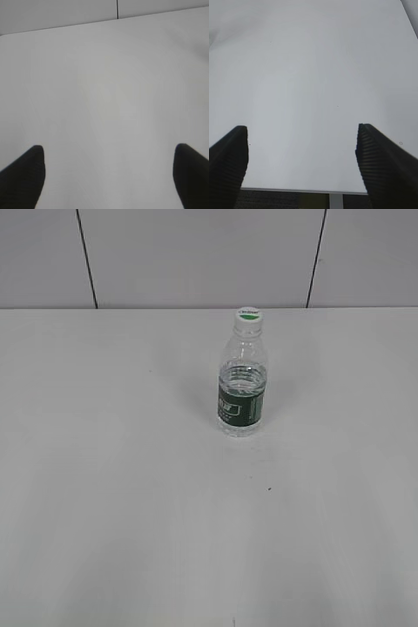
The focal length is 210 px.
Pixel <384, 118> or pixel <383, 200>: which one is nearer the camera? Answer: Pixel <383, 200>
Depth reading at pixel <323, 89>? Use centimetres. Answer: 43.9 centimeters
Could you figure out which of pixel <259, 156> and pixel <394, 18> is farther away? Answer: Pixel <394, 18>
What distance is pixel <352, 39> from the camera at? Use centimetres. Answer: 53.5 centimeters
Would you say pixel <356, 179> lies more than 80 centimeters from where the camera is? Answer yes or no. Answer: No
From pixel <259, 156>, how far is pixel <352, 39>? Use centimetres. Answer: 36.1 centimeters
